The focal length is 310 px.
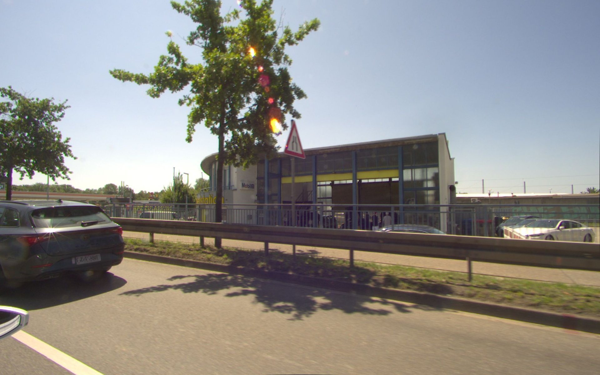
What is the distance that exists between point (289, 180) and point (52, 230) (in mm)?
19516

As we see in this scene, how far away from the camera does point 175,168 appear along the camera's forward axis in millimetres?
34892

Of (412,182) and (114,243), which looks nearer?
(114,243)

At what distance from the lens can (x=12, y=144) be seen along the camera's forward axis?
13502mm

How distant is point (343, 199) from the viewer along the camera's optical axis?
107 feet

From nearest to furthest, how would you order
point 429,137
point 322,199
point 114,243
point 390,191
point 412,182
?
1. point 114,243
2. point 429,137
3. point 412,182
4. point 390,191
5. point 322,199

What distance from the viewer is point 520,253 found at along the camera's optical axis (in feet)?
13.8

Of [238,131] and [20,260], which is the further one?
[238,131]

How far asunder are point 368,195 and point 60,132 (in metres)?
24.9

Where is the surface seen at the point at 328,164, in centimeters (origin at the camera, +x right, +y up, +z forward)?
(207, 203, 2227)

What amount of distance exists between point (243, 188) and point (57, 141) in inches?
474

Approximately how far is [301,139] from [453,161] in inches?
945

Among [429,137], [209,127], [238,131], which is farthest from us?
[429,137]

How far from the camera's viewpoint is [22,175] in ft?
50.9

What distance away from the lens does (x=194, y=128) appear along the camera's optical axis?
355 inches

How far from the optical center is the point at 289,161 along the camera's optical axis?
24.0 meters

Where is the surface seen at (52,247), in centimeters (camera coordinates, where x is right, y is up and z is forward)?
(-369, -77, 456)

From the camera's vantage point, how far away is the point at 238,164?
888cm

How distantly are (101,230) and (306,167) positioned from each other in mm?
18609

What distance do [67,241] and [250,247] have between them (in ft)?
15.6

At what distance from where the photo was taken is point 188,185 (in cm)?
3914

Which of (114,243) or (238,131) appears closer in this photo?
(114,243)

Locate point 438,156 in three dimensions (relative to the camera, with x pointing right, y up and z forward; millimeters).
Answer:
(8396, 2125, 18618)
